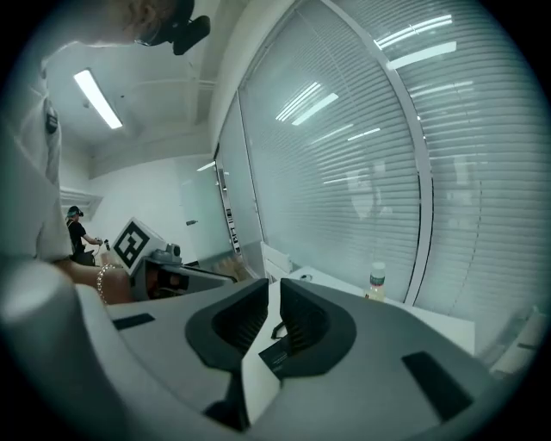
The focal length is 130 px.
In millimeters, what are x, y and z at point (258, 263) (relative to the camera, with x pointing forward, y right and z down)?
(1613, -221, 578)

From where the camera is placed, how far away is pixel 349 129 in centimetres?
37.8

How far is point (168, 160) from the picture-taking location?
2.329 m

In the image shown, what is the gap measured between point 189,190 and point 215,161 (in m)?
0.952

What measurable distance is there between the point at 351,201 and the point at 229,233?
3.033 m

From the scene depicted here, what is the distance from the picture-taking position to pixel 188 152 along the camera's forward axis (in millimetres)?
2559

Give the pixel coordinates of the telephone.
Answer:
[274, 355]

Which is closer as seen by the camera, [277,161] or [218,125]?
[277,161]

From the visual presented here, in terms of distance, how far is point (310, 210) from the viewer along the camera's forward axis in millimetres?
649

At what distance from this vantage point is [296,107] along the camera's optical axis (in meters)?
0.533

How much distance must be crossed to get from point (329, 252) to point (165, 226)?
123.97 inches

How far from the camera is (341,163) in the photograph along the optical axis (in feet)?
1.476

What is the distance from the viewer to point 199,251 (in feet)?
8.818

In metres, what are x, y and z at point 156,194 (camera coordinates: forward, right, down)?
(2.213, -2.595, -0.520)

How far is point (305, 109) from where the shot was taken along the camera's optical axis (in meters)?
0.500

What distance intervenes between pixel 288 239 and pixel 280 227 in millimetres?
113

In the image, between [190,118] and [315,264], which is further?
[190,118]

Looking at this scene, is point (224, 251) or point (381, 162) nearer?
point (381, 162)
